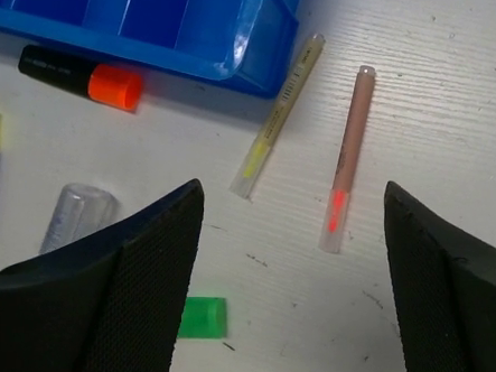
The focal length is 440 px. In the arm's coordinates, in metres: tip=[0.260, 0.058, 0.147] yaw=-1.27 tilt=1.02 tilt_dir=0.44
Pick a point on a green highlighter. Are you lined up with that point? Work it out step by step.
Green highlighter: at (205, 314)
Going straight down, the gripper lands at: (347, 191)
Error right in the image ≈ -0.090 m
Error up in the image ≈ -0.079 m
Image right, in the arm's axes = (cos(yaw), sin(yaw)) = (cos(-1.27), sin(-1.27)) = (0.296, -0.955)
Image up, in the arm's axes = (-sin(yaw), cos(yaw)) = (0.955, 0.296)
Move = error right * image right + error up * image up = -0.090 * (0.296, -0.955) + (-0.079) * (0.955, 0.296) = (-0.102, 0.063) m
Goal = tip + move = (0.260, 0.058) + (-0.102, 0.063) = (0.158, 0.121) m
Length of the move = sqrt((-0.102)^2 + 0.063^2) = 0.120 m
Lined up (within 0.02 m)? 0.120 >= 0.02, so no
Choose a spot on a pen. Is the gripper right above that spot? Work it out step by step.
Pen: at (331, 235)
Going straight down, the gripper lands at: (347, 191)
Error right in the image ≈ -0.010 m
Error up in the image ≈ -0.027 m
Image right, in the arm's axes = (cos(yaw), sin(yaw)) = (cos(-1.27), sin(-1.27)) = (0.296, -0.955)
Image up, in the arm's axes = (-sin(yaw), cos(yaw)) = (0.955, 0.296)
Move = error right * image right + error up * image up = -0.010 * (0.296, -0.955) + (-0.027) * (0.955, 0.296) = (-0.029, 0.002) m
Goal = tip + move = (0.260, 0.058) + (-0.029, 0.002) = (0.231, 0.060) m
Length of the move = sqrt((-0.029)^2 + 0.002^2) = 0.029 m
Lined up (within 0.02 m)? 0.029 >= 0.02, so no
